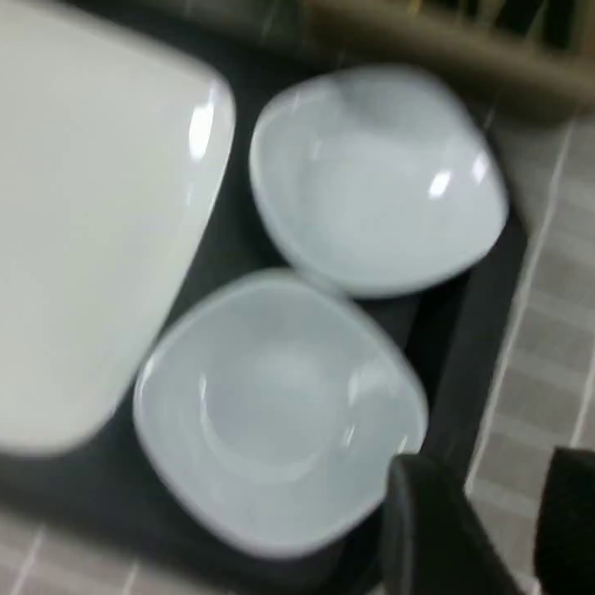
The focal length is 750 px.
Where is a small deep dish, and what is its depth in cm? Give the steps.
Pixel: (279, 393)
Edges: (185, 315), (370, 511)
Apparent size = sqrt((370 - 185)**2 + (511 - 315)**2) = 270 px
Physical size ~ 12.4 cm
Distance from the camera = focal length * physical size / apparent size = 750 * 12.4 / 270 = 34.4 cm
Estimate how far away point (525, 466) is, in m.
0.388
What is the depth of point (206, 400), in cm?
36.8
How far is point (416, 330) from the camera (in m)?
0.392
